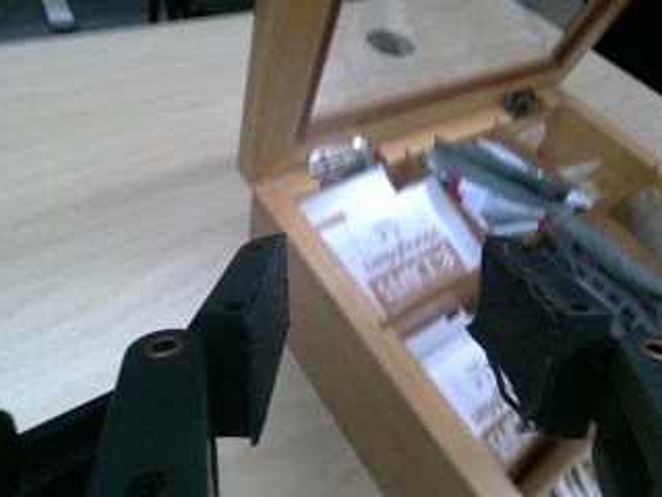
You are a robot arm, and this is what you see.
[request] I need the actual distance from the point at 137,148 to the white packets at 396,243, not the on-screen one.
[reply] roughly 19.6cm
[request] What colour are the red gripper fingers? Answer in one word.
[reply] Black
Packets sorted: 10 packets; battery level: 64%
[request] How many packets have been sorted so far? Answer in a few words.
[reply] 10 packets
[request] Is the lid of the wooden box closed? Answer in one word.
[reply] No
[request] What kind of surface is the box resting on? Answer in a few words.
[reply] A light wood-look tabletop
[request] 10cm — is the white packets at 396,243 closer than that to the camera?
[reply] no
